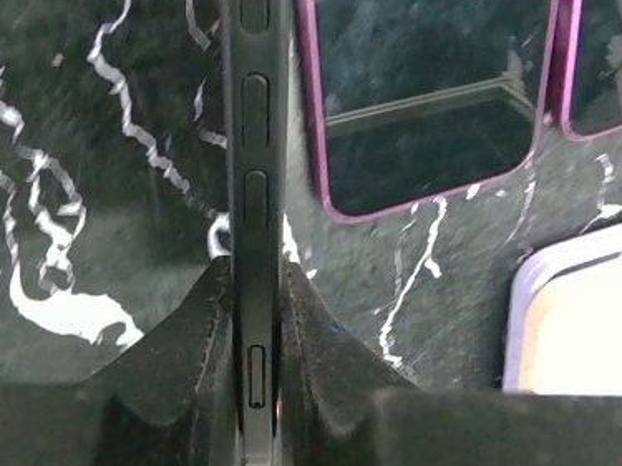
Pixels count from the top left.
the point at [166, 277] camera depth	19 cm
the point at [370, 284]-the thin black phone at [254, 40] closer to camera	The thin black phone at [254, 40]
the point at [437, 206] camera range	21 cm
